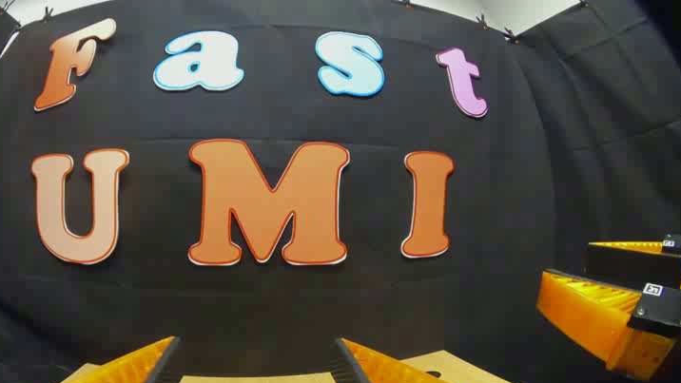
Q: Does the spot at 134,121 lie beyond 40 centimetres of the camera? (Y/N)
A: Y
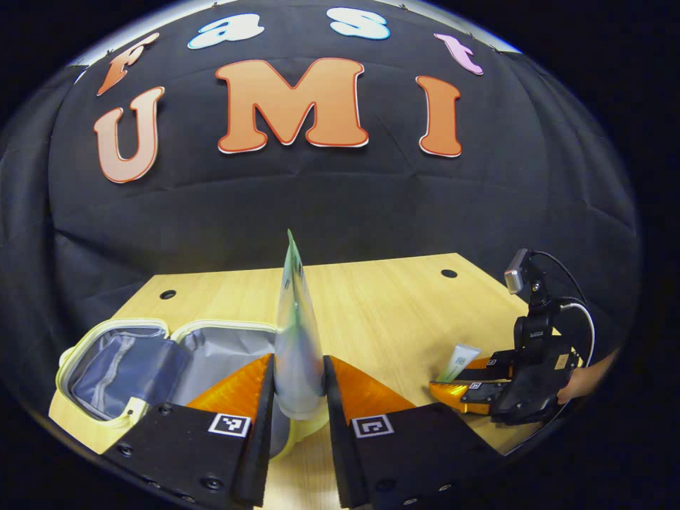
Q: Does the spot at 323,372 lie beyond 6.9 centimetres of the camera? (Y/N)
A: Y
